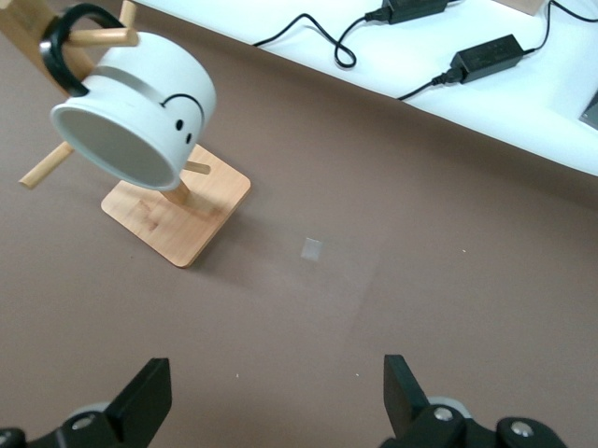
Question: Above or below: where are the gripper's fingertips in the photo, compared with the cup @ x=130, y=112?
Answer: below

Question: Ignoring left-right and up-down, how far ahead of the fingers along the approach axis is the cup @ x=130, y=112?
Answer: 83 mm

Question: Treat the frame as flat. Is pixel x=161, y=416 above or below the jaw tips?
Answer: below

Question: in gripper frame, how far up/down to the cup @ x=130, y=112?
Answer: up: 131 mm

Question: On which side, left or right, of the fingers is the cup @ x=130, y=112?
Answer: left

